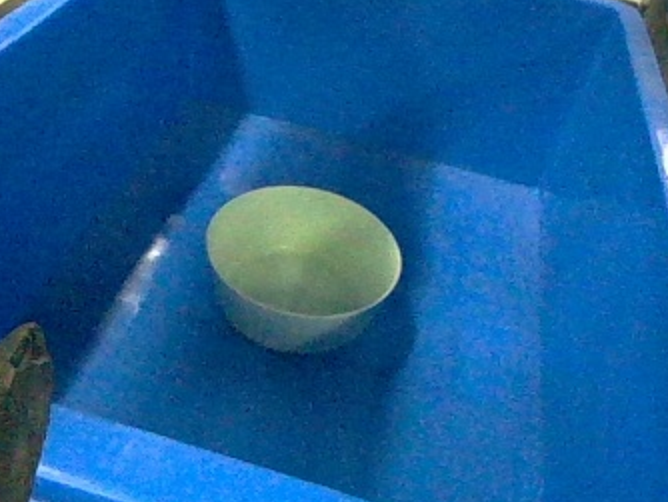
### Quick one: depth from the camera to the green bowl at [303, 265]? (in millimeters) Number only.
571

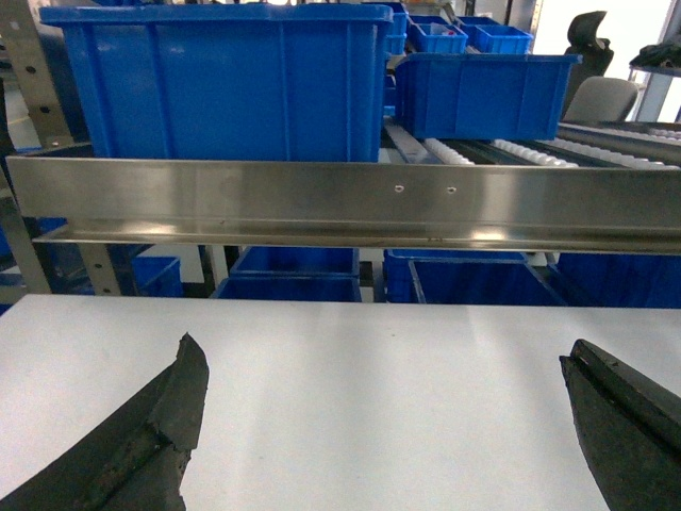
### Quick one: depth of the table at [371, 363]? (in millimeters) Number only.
463

